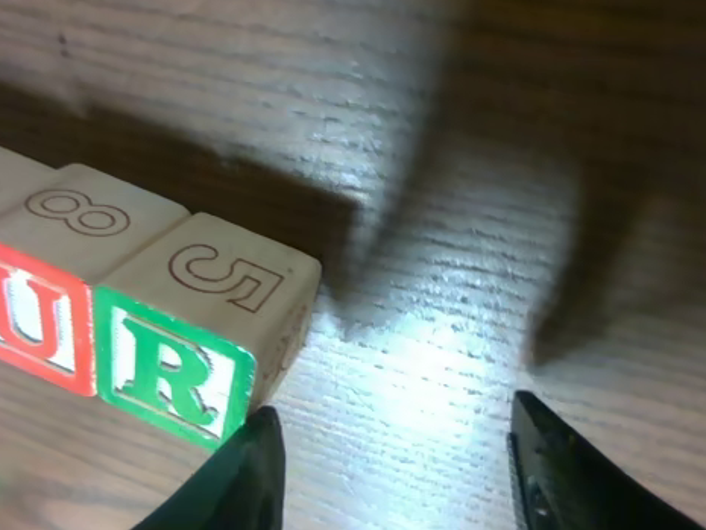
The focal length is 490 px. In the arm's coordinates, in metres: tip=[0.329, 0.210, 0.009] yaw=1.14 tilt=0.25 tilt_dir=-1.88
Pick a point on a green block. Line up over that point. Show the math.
Green block: pixel (176, 375)
Spot straight below the gripper: (404, 375)
Error right in the picture ≈ -0.032 m
Error up in the picture ≈ 0.019 m
Picture right, in the arm's axes = (cos(yaw), sin(yaw)) = (cos(1.14), sin(1.14)) = (0.418, 0.909)
Picture up, in the arm's axes = (-sin(yaw), cos(yaw)) = (-0.909, 0.418)
Move = error right · picture right + error up · picture up = -0.032 · (0.418, 0.909) + 0.019 · (-0.909, 0.418) = (-0.031, -0.021) m
Goal = tip + move = (0.329, 0.210) + (-0.031, -0.021) = (0.298, 0.189) m
Length of the move = √((-0.031)² + (-0.021)²) = 0.037 m
Lined up before the move (within 0.02 m)? 0.037 ≥ 0.02, so no
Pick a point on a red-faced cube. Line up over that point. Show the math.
Red-faced cube: pixel (28, 260)
Spot straight below the gripper: (404, 375)
Error right in the picture ≈ -0.057 m
Error up in the picture ≈ 0.038 m
Picture right, in the arm's axes = (cos(yaw), sin(yaw)) = (cos(1.14), sin(1.14)) = (0.418, 0.909)
Picture up, in the arm's axes = (-sin(yaw), cos(yaw)) = (-0.909, 0.418)
Move = error right · picture right + error up · picture up = -0.057 · (0.418, 0.909) + 0.038 · (-0.909, 0.418) = (-0.058, -0.036) m
Goal = tip + move = (0.329, 0.210) + (-0.058, -0.036) = (0.271, 0.174) m
Length of the move = √((-0.058)² + (-0.036)²) = 0.068 m
Lined up before the move (within 0.02 m)? 0.068 ≥ 0.02, so no
